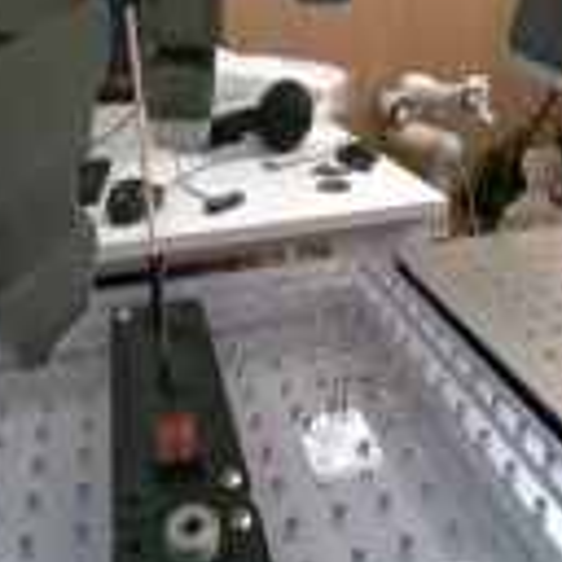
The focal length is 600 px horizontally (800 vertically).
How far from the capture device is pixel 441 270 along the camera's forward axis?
48.1 cm

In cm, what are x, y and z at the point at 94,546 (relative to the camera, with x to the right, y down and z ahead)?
(-7.4, 7.9, 24.7)

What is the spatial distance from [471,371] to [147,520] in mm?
199

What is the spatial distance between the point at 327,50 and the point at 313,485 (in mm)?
2394

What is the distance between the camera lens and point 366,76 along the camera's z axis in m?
2.600

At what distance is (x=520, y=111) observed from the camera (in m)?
2.849

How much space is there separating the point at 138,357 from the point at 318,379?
0.102m

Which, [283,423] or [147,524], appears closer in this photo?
[147,524]

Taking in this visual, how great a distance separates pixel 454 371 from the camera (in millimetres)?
353

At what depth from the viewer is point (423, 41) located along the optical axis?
2647 mm

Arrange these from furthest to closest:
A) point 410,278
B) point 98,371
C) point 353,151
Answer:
point 353,151 > point 410,278 > point 98,371

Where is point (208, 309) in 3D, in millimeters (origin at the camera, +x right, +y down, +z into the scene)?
(-49, 14, 410)

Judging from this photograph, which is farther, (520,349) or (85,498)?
(520,349)

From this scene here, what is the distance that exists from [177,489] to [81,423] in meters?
0.079

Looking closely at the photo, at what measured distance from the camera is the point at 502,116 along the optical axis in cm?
282.7

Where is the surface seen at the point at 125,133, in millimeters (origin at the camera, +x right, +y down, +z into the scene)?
(-283, -202, 1082)

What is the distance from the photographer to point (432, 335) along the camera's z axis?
0.387 metres

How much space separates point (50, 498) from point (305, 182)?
700 millimetres

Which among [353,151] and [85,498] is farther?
[353,151]

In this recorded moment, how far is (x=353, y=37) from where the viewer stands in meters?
2.540

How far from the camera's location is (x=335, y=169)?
0.989 meters

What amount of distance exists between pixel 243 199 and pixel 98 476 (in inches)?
23.15

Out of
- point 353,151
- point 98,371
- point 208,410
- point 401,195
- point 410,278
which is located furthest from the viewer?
point 353,151
